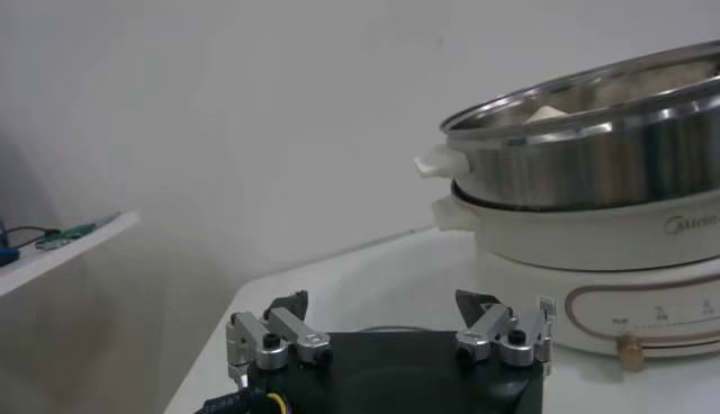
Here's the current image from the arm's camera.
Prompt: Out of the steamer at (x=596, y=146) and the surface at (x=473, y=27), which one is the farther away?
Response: surface at (x=473, y=27)

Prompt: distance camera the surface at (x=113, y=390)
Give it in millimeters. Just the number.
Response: 834

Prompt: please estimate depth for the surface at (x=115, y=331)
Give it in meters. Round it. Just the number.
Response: 0.79

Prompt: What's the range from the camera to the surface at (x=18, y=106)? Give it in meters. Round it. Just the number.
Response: 0.66

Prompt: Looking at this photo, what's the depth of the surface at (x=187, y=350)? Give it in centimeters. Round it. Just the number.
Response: 80

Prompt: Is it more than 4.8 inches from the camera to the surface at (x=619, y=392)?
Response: Yes

